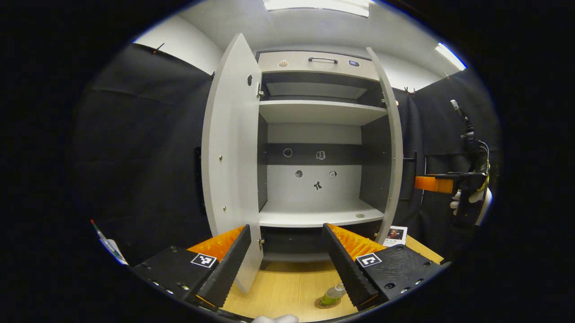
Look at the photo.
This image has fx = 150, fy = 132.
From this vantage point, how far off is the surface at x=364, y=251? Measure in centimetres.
8.1 cm
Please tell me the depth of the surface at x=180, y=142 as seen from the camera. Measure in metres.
0.649 m
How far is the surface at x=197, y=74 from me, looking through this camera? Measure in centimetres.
61.5 cm
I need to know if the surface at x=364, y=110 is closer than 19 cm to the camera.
no
